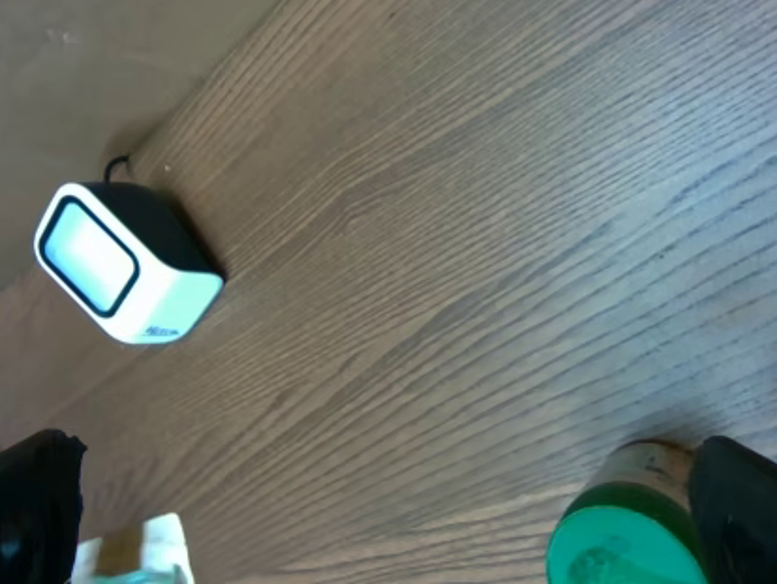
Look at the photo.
### left/right distance from the fingertips to the green-lidded jar
[mm] No need to be exact. Just the number. Positive means right.
90

### How far must the jaws travel forward to reach the level of the green-lidded jar (mm)? No need to be exact. Just the number.
101

### Looking through the gripper camera, what's the vertical distance between the gripper's aim line and the green-lidded jar (mm)? No need to be exact. Just the number. Use signs: + is down.
137

